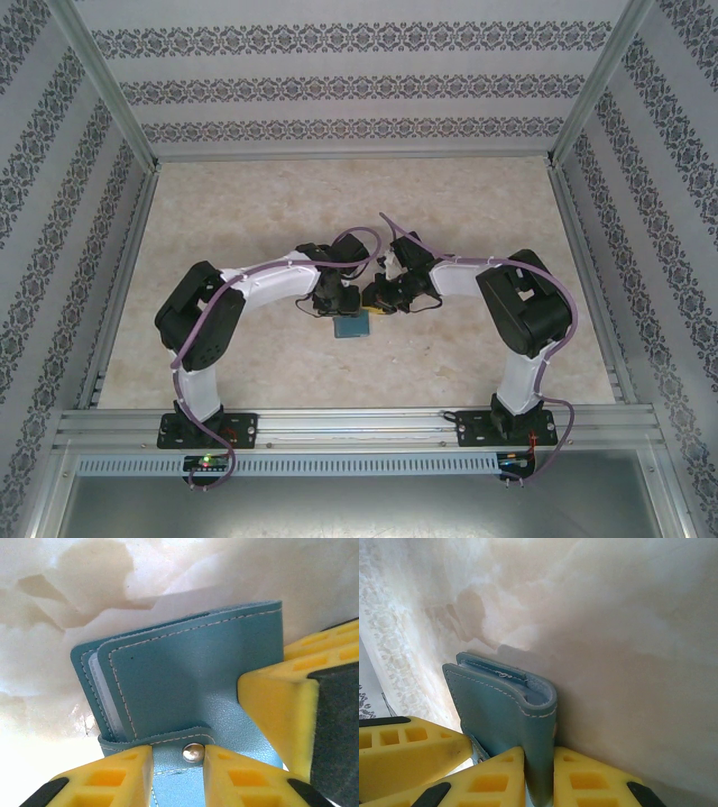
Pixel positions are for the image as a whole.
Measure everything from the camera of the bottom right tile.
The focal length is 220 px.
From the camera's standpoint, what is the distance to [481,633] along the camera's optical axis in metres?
0.106

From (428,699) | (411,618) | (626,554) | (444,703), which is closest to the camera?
(626,554)

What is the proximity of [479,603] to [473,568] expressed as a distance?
0.047 feet

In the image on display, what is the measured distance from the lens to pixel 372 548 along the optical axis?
0.185 metres

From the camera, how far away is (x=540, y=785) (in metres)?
0.080

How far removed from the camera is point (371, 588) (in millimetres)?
240

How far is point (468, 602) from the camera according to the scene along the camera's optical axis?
0.343ft

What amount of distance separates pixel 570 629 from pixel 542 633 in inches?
0.49

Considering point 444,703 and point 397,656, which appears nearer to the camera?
point 444,703

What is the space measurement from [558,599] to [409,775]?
0.114 metres

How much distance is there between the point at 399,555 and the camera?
0.146 metres

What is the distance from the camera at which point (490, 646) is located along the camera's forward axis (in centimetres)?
10.5

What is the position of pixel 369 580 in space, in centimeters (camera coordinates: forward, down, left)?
(23.3, -10.1, 18.0)

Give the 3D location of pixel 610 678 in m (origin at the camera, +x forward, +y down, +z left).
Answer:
(0.063, 0.001, -0.021)

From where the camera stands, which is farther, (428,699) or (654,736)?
(428,699)

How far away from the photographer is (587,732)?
3.08 inches

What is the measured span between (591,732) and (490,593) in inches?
2.63
